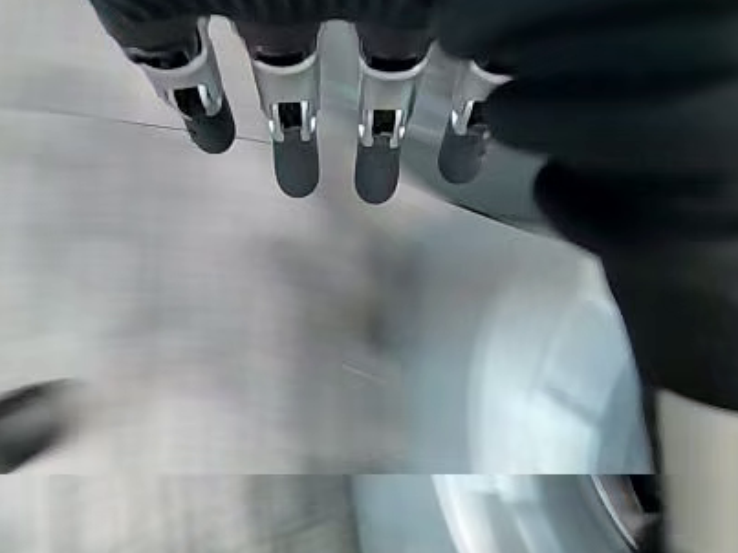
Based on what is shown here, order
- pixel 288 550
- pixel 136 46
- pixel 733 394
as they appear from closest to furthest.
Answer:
pixel 733 394 → pixel 136 46 → pixel 288 550

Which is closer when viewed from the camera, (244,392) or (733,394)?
(733,394)

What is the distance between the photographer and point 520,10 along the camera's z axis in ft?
0.20

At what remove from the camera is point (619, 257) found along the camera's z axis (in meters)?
0.07

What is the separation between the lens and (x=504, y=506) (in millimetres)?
462

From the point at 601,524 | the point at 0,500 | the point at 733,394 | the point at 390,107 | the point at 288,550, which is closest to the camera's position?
the point at 733,394

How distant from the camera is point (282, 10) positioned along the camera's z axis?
0.09m

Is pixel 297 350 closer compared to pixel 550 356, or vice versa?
pixel 550 356

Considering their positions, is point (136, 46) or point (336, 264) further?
point (336, 264)

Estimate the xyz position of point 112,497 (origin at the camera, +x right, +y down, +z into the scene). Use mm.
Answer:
(-238, 205, 529)

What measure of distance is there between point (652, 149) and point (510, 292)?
398 mm

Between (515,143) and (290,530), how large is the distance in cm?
60.1

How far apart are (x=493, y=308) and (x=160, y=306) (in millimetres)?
326

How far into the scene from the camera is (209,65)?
0.438 ft

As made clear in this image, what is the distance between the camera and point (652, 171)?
0.212 feet

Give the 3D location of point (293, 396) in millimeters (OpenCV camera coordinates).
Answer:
(-81, 130, 617)

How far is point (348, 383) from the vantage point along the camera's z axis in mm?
648

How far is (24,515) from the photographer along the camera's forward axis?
49.8cm

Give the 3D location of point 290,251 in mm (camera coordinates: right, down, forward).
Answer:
(-87, -28, 635)

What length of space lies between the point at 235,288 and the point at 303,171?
44.8 cm

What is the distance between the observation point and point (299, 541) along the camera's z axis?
600 millimetres

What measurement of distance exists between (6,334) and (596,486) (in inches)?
19.96

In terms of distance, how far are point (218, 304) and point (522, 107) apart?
21.78 inches
